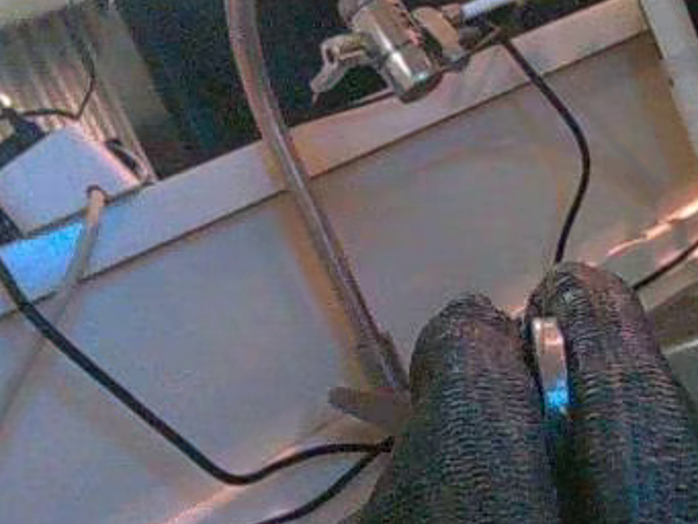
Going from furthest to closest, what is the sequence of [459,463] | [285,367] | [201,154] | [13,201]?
[201,154], [285,367], [13,201], [459,463]

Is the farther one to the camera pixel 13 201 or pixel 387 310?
pixel 387 310

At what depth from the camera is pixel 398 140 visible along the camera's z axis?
23.36 inches

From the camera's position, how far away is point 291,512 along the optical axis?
1.748 ft

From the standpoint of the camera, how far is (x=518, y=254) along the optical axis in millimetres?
635

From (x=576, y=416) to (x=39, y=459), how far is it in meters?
0.481

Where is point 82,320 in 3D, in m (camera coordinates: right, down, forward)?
(-0.154, 0.035, 0.510)

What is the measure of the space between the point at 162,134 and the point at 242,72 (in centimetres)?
19.9

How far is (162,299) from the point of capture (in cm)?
52.9

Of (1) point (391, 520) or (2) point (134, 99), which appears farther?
(2) point (134, 99)

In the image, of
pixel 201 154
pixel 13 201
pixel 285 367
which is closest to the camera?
pixel 13 201

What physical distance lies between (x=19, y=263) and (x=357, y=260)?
0.210 m

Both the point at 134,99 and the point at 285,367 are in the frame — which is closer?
the point at 285,367

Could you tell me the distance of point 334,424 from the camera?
1.850 feet

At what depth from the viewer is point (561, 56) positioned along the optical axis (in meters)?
0.656

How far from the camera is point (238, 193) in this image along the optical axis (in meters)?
0.542

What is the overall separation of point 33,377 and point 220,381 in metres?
0.107

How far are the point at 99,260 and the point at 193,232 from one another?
6.0 centimetres

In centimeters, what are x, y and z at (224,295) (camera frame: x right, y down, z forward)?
(-7.8, 2.2, 54.4)

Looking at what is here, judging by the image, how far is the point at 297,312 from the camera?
1.845 feet

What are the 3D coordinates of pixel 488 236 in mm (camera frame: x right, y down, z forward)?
(107, -19, 625)

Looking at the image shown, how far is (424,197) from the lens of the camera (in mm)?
605

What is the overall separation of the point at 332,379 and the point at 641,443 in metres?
0.511
